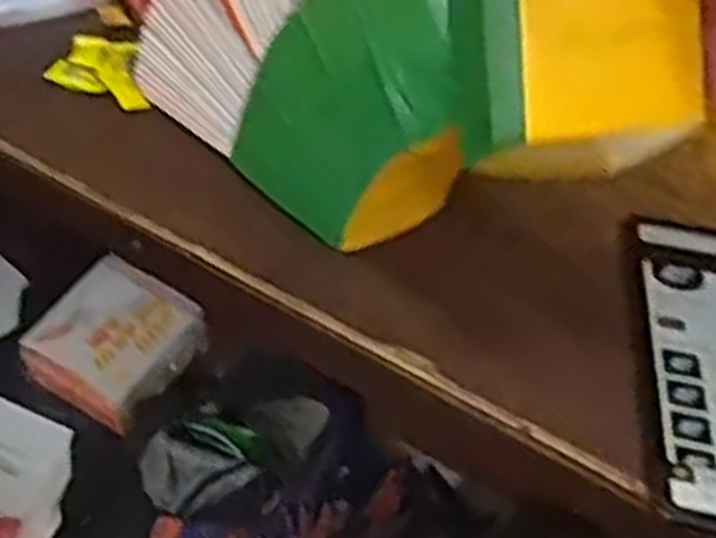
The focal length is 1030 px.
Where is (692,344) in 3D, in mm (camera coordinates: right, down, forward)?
(188, 45, 645)

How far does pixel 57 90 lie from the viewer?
753mm

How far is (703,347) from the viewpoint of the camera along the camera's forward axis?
0.642m

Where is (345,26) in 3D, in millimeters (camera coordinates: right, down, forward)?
(-9, -134, 591)

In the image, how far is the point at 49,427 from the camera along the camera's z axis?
3.942ft

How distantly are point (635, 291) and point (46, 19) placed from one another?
478 mm

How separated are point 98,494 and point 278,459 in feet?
0.735

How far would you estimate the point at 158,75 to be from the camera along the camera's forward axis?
73.5 centimetres

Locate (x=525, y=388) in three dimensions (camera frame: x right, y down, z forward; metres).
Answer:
(0.090, 0.067, 0.596)

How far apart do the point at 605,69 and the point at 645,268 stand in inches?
7.60

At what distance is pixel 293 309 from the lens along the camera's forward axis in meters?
0.630

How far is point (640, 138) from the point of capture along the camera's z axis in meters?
0.543

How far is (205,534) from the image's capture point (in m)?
1.120

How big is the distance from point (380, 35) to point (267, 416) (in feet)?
2.490

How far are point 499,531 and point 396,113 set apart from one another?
1.651ft

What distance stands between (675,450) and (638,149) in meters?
0.162

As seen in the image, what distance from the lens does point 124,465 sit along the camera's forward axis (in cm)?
124.5

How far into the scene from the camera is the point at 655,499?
0.561 metres
